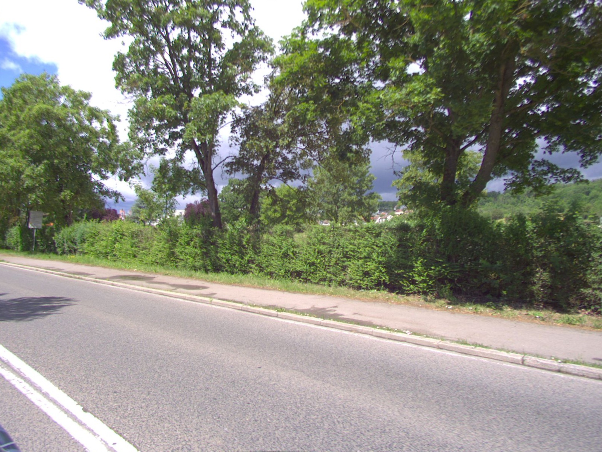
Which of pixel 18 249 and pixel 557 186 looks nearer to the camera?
pixel 557 186

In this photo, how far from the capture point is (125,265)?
1642 centimetres

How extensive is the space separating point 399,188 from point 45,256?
31.7m

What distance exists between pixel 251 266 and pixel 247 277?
20.3 inches

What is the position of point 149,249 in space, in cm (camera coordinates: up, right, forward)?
(-107, -707, 1707)

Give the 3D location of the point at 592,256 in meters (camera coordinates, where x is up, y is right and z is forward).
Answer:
(-0.55, 5.48, 7.51)

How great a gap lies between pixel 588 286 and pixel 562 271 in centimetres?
50

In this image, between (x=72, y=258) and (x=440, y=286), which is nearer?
(x=440, y=286)

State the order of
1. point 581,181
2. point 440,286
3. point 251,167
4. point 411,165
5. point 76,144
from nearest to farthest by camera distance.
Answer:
1. point 440,286
2. point 581,181
3. point 251,167
4. point 76,144
5. point 411,165

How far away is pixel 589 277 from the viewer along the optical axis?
7.81m

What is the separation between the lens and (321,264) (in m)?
11.2

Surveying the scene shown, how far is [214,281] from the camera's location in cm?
1191

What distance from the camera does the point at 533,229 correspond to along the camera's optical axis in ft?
26.4

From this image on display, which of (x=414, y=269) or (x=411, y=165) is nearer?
(x=414, y=269)

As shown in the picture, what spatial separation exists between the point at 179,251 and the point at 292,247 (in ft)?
19.5

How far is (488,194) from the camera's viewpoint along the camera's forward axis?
30.9 feet

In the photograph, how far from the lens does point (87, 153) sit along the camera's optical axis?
81.2 ft

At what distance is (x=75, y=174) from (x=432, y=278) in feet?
79.0

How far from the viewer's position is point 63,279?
41.6 feet

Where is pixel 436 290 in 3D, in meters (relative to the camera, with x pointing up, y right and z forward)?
(-1.54, 3.30, 9.45)

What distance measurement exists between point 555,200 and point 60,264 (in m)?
20.2

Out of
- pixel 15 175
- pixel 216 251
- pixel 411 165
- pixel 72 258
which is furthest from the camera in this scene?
pixel 411 165

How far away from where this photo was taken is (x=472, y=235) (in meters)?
8.73
